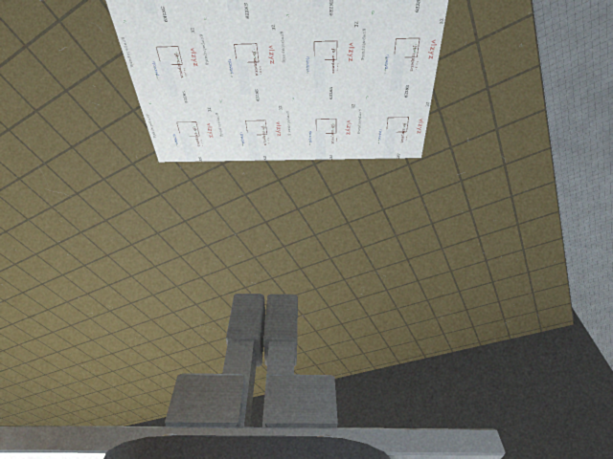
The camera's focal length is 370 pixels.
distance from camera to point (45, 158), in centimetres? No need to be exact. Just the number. 43
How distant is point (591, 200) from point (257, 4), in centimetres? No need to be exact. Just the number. 162
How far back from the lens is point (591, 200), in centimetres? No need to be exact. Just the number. 146
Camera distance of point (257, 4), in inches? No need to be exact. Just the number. 13
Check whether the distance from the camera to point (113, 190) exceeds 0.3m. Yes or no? yes
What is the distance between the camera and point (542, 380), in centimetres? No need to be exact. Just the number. 55
